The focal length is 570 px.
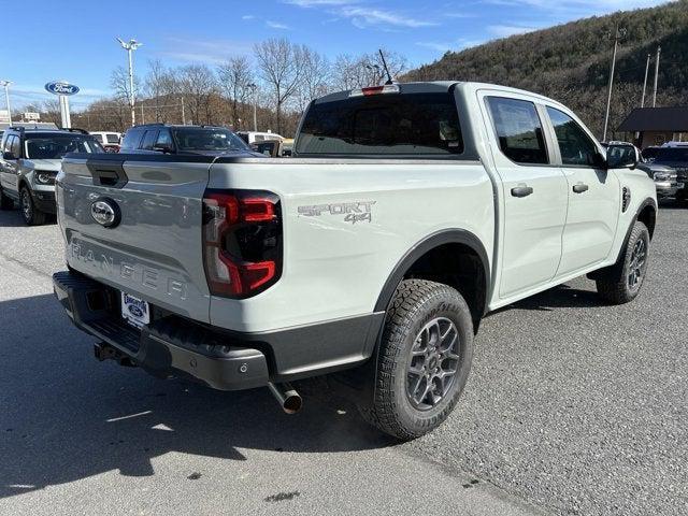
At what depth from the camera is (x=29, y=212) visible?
36.8 feet

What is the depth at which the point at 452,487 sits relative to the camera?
273 cm

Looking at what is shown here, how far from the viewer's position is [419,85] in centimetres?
390

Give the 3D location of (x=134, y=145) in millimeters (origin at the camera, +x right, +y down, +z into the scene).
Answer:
(-4924, -2646, 13422)

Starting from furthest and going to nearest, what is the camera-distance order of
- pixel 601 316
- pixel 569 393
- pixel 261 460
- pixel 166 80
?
pixel 166 80
pixel 601 316
pixel 569 393
pixel 261 460

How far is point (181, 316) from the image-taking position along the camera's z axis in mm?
2600

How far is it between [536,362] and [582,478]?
155 cm

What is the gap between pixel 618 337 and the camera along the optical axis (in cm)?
484

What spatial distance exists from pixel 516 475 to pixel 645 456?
745 millimetres

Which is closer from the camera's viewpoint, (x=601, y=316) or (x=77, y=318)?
(x=77, y=318)

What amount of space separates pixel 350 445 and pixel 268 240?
1.42 m

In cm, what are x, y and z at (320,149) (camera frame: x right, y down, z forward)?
(-18, -85, 447)

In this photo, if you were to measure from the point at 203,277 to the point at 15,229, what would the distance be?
33.8ft

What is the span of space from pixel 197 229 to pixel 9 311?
415cm

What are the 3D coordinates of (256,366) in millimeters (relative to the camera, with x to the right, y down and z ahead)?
(-367, 452, 2385)

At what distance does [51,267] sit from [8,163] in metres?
6.50

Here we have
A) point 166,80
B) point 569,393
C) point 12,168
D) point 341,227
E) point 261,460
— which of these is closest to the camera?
point 341,227

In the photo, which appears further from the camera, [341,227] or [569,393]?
[569,393]

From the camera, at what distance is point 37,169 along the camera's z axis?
11.0 metres

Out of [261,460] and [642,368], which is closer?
[261,460]

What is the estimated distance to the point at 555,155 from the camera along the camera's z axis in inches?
169

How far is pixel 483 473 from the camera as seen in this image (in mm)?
2840

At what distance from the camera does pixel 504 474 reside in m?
2.82
